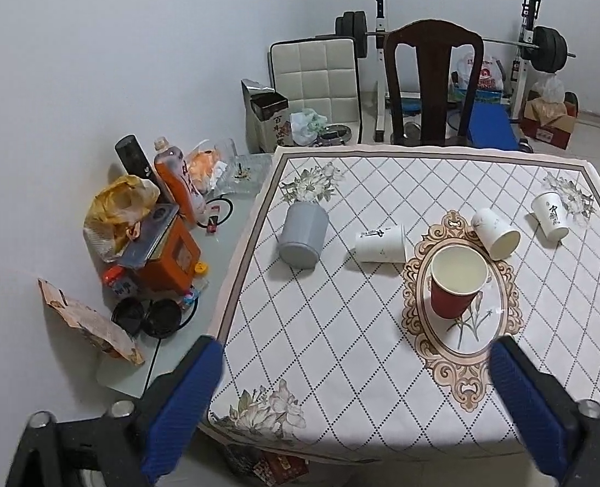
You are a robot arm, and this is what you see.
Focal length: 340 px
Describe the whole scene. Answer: A table covered with a pale, diamond-patterned floral cloth holds a few paper cups and a grey cylindrical container, and the gripper's jaws show at the lower edges. To the left, a narrow surface against the wall is crowded with bottles, bags and an orange box-like object. Behind the table are chairs, a barbell on a rack and some bags and boxes.
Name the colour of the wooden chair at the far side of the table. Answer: The wooden chair is dark brown.
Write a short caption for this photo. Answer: Several cups and a grey container sit on a patterned tablecloth, with a cluttered side table to the left.
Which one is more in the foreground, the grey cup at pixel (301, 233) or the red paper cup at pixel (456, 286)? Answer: The red paper cup.
